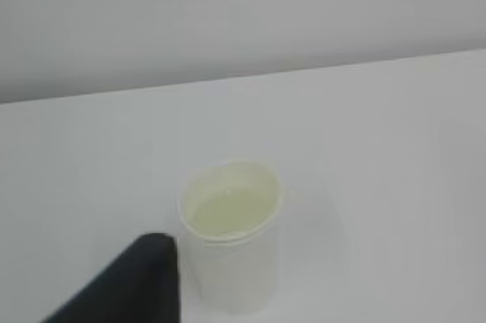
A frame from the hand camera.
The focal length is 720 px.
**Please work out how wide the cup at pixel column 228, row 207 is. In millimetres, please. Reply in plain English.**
In reality, the cup at pixel column 228, row 207 is 53 millimetres wide.

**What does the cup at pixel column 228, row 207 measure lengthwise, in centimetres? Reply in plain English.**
From one end to the other, the cup at pixel column 228, row 207 is roughly 9.5 centimetres.

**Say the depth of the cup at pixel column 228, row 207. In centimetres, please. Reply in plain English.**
The cup at pixel column 228, row 207 appears at a camera distance of 45.6 centimetres.

